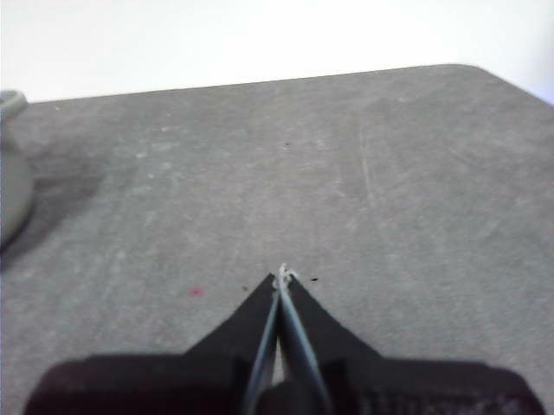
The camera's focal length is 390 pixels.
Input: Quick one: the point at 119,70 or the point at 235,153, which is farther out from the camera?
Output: The point at 119,70
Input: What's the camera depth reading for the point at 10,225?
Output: 0.337m
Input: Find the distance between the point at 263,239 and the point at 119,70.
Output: 0.527m
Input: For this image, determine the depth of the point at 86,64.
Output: 0.687m
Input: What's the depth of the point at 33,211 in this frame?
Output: 0.403m
